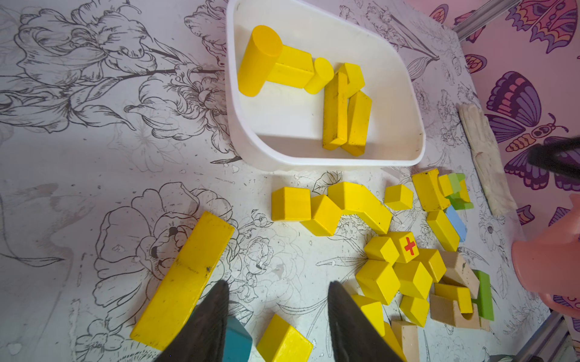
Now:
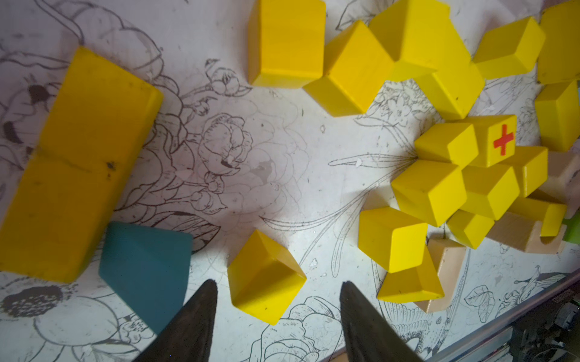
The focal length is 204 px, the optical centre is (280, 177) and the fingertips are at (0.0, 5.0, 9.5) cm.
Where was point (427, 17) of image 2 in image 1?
[353, 191]
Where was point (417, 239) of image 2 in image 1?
[376, 314]
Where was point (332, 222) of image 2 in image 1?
[322, 307]
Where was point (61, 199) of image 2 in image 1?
[180, 290]
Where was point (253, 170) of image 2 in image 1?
[273, 270]
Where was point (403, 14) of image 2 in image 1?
[342, 190]
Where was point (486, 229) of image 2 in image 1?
[425, 309]
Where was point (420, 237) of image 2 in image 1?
[378, 312]
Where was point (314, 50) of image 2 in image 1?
[306, 208]
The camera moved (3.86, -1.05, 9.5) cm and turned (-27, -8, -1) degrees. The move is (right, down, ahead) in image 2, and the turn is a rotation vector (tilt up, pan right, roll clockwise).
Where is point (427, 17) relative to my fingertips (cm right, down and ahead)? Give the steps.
Match in image 1: (353, 191)
Lens distortion: small, but non-square pixels can throw off triangulation
Depth by eye: about 10.5 cm
Right of the camera: about 7.7 cm
Down from the camera: about -7.8 cm
From the fingertips = (right, down, depth) - fingertips = (7.7, -7.8, 10.5) - (0.0, 5.0, 9.5) = (7.7, -12.8, 1.0) cm
If I closed now, would that point be between the fingertips? no
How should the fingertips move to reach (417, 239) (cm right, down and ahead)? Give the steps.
Match in image 1: (376, 314)
Lens distortion: small, but non-square pixels can throw off triangulation
Depth by eye: about 13.2 cm
Right of the camera: about 8.9 cm
Down from the camera: about 3.8 cm
From the fingertips = (right, down, depth) - fingertips = (8.9, 3.8, 13.2) - (0.0, 5.0, 9.5) = (8.9, -1.2, 3.7) cm
If I closed now, would that point be between the fingertips? no
